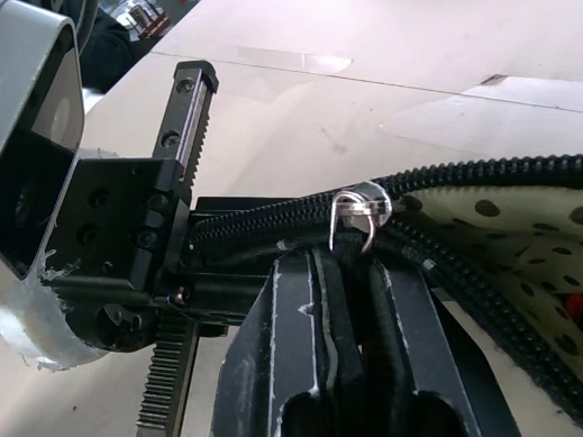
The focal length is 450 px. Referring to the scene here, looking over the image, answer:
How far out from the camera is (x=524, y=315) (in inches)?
2.98

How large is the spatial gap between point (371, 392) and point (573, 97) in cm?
19.1

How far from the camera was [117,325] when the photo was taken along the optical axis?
12.0 centimetres

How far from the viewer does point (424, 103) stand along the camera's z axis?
0.779 ft

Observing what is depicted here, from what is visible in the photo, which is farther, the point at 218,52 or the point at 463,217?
the point at 218,52

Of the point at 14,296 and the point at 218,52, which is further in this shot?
the point at 218,52

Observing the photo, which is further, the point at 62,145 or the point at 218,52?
the point at 218,52

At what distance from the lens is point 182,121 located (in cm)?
13.3

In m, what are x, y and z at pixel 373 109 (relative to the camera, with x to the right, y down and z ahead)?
(0.047, -0.063, 0.254)

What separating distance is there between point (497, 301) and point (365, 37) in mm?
259

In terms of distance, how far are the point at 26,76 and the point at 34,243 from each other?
0.107 feet

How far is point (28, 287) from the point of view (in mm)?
102

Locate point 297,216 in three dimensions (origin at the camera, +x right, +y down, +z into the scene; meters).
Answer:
(0.001, 0.000, 0.091)

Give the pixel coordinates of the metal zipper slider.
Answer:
[358, 208]

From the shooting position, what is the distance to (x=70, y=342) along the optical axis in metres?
0.12

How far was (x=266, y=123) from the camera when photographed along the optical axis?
29.6cm

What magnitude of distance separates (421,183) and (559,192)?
0.02 metres

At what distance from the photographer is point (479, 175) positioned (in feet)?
0.26
